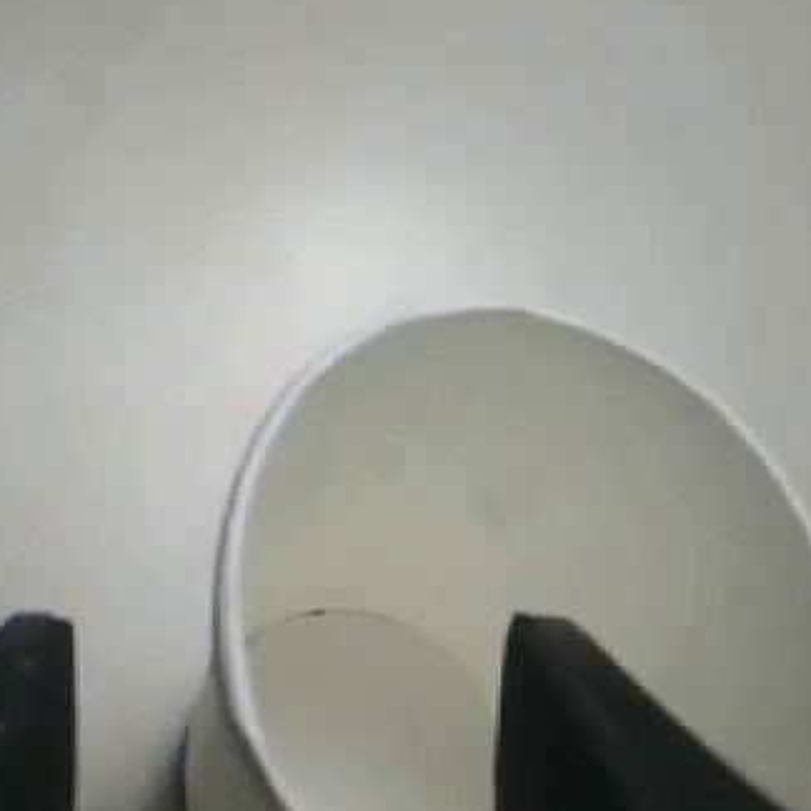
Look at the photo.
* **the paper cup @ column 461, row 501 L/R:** right
